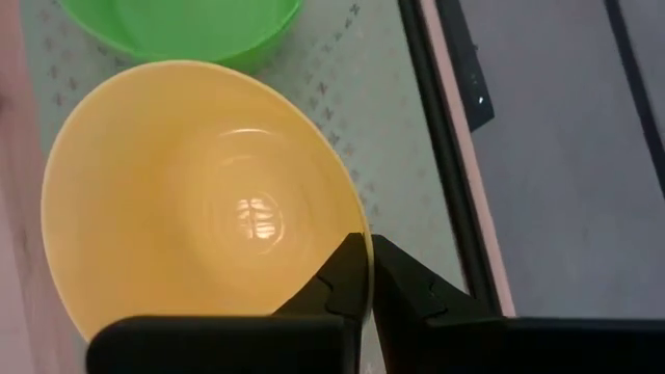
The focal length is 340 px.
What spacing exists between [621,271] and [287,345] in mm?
1782

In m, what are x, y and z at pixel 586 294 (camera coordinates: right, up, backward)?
(0.994, -0.401, -1.307)

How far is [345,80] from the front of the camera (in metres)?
0.352

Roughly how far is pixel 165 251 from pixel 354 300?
112 millimetres

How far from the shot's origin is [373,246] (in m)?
0.095

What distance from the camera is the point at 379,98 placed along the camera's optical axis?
0.356 m

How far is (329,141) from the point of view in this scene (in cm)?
34.3

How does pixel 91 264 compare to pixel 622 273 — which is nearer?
pixel 91 264

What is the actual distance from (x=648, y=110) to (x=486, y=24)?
0.804m

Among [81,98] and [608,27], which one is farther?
[608,27]

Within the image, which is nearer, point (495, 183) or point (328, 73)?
point (328, 73)

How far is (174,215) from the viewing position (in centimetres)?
14.9

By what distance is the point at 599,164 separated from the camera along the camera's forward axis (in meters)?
1.378

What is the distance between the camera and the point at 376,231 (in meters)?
0.341

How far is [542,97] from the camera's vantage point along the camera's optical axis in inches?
53.84

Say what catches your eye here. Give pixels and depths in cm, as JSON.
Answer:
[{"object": "yellow bowl", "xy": [198, 197], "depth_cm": 15.0}, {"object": "green bowl", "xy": [177, 25], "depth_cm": 31.6}]

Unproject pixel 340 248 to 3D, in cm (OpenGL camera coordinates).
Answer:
(0.2, -1.6, -9.3)

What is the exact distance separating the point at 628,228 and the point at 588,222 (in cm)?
18.7
